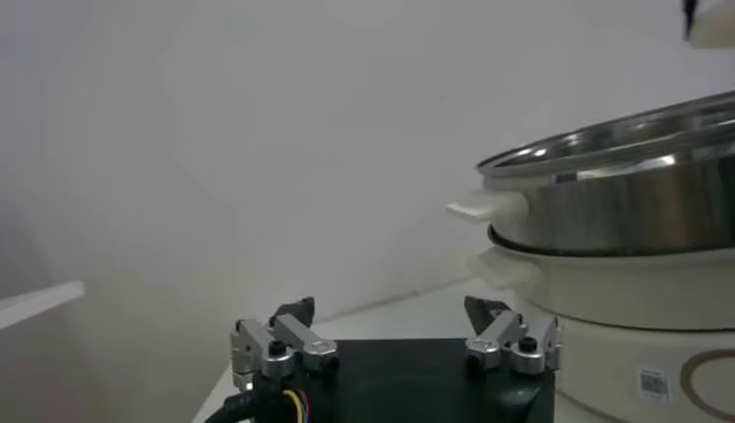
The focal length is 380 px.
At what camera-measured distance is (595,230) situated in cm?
25.5

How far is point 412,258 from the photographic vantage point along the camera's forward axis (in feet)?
2.267

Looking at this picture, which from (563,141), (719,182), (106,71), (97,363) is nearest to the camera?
(719,182)

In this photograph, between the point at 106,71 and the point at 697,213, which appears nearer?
the point at 697,213

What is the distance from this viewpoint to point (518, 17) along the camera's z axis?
0.644 meters

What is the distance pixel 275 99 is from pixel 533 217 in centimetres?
48.1

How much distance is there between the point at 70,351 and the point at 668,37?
3.894ft

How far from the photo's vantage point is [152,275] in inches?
25.57

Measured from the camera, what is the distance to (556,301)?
0.289 m

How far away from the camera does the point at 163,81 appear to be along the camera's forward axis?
0.604 meters

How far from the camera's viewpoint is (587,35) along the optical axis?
65.6 cm

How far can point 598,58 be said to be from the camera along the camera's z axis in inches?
26.09

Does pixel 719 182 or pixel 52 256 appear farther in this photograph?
pixel 52 256

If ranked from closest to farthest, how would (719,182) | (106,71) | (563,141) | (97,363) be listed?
(719,182) < (563,141) < (106,71) < (97,363)

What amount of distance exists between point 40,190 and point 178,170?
220mm

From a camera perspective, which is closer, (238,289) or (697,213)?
(697,213)

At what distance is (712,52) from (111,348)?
119.2cm

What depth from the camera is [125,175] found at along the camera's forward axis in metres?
0.620

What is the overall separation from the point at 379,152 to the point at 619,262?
458 millimetres

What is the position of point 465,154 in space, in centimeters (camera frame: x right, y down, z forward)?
(17.4, -11.2, 67.2)

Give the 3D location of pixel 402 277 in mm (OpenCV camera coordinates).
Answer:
(64, 109, 695)

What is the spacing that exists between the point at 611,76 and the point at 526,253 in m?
0.560

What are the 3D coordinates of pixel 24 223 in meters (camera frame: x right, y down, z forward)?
(-0.562, 0.009, 0.615)
